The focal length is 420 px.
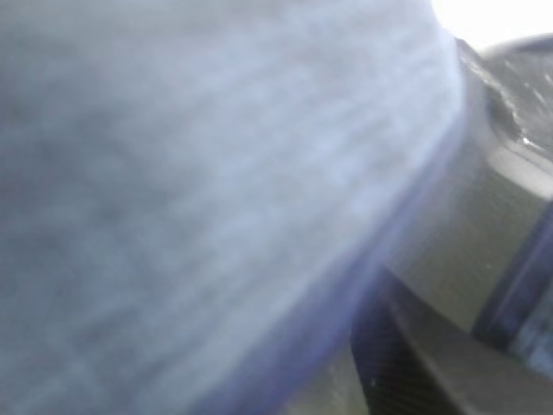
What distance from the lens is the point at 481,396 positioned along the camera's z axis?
0.193 ft

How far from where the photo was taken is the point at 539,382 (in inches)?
2.49

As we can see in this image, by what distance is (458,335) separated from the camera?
0.078 m

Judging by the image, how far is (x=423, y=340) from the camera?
0.250 feet

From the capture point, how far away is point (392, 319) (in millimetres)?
83

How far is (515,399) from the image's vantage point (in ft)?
0.189

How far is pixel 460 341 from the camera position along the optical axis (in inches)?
3.00

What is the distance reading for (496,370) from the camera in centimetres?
6.7
